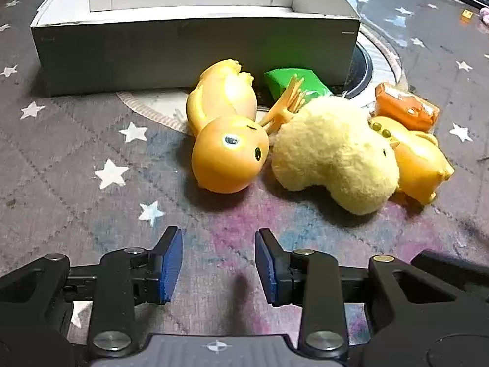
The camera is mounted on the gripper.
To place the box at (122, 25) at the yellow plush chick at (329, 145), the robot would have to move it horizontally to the right in the image.
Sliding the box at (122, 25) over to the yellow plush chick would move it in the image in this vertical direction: down.
